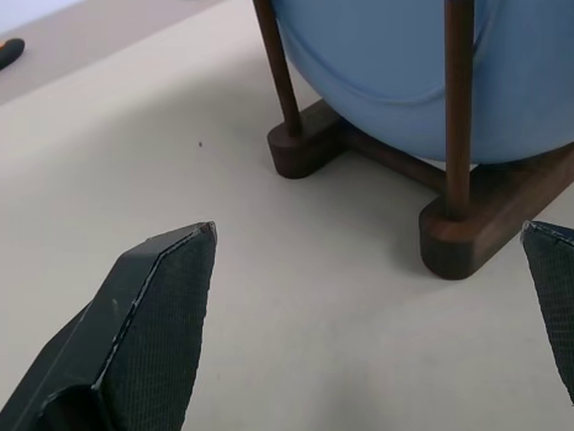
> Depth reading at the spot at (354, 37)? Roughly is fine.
17 centimeters.
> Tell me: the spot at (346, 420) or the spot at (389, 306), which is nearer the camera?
The spot at (346, 420) sits closer.
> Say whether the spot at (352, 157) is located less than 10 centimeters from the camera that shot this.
Nope.
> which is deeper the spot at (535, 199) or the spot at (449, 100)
The spot at (535, 199) lies farther out.
